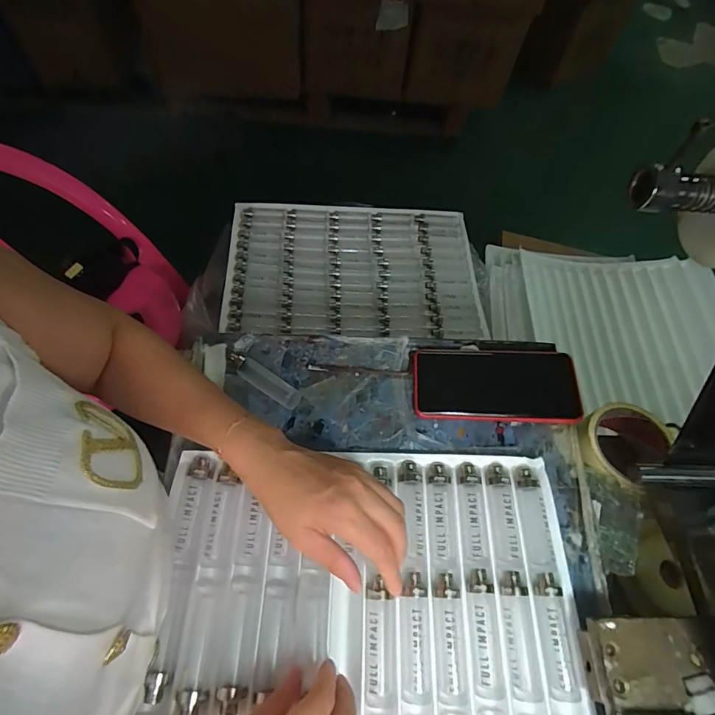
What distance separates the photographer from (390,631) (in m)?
0.331

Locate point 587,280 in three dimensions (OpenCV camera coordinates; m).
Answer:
(0.466, -0.156, 0.879)

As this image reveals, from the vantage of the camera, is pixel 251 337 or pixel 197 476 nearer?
pixel 197 476

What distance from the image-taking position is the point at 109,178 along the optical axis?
1941mm

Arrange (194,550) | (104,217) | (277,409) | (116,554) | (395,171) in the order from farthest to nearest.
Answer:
(395,171) > (104,217) > (277,409) > (194,550) > (116,554)

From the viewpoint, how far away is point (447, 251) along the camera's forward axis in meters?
0.863

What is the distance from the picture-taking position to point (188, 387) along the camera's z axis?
0.354m

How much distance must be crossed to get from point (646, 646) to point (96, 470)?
1.240ft

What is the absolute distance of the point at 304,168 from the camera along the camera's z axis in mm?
1944

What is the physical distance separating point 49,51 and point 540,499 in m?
2.143

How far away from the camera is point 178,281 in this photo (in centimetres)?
102.1

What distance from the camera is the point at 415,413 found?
0.434 m

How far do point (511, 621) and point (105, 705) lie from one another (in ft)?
0.923

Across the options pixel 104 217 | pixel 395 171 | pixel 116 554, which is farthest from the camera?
pixel 395 171

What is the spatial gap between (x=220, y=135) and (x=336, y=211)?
4.130ft

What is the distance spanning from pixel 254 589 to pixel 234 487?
8.4cm

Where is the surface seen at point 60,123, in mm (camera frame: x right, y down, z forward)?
(-1210, -954, 1770)

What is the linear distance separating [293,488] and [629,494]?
1.083 feet

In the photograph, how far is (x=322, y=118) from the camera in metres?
1.703

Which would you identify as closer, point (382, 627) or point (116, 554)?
point (116, 554)

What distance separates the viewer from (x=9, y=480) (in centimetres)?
20.0

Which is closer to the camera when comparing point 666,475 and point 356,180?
point 666,475

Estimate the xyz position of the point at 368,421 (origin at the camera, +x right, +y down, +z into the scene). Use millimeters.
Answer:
(11, 63, 431)
